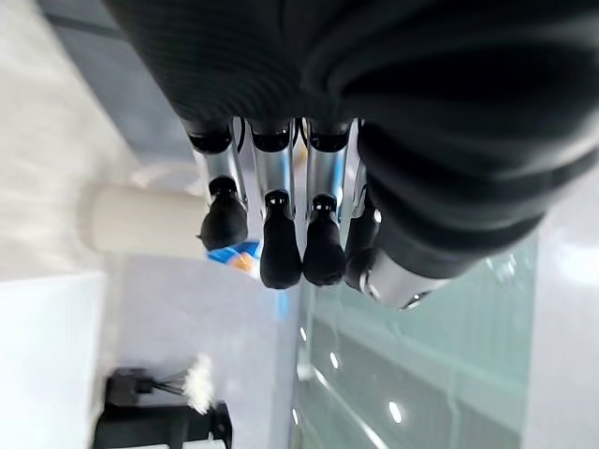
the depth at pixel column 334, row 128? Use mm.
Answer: 109 millimeters
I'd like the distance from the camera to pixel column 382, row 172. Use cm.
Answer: 6 centimeters
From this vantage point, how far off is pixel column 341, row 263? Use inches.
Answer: 5 inches
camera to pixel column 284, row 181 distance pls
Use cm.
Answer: 14 centimeters
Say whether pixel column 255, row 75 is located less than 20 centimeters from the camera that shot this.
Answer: yes
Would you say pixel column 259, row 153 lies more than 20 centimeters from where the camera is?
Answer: no
